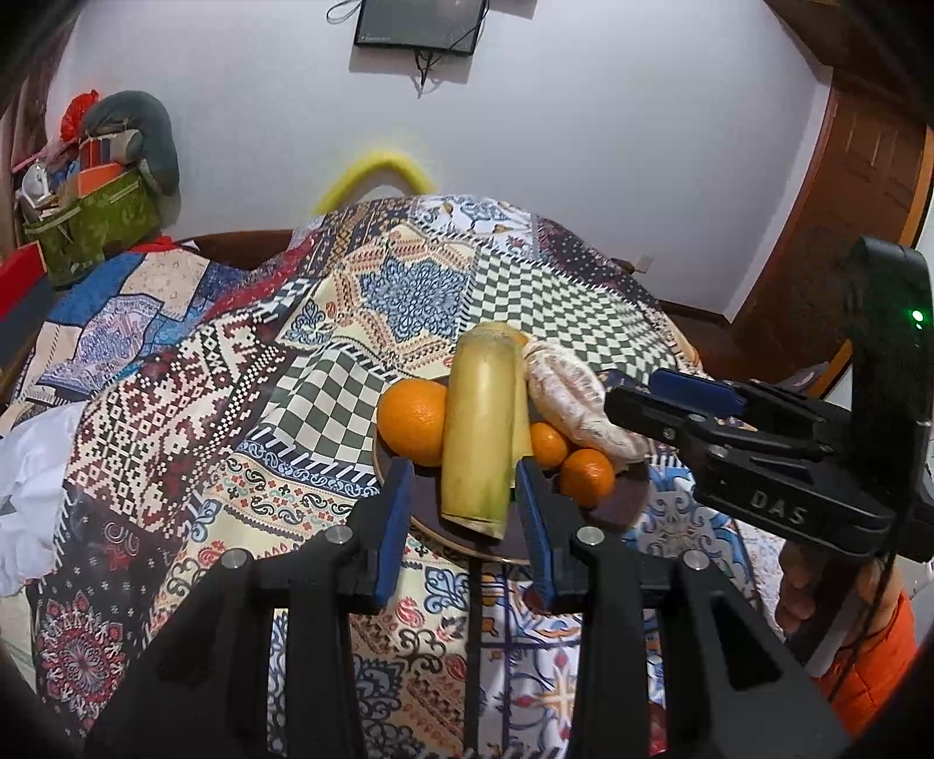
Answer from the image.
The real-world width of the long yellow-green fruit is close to 36 mm.
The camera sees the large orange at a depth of 206 mm.
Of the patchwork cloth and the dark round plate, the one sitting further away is the patchwork cloth.
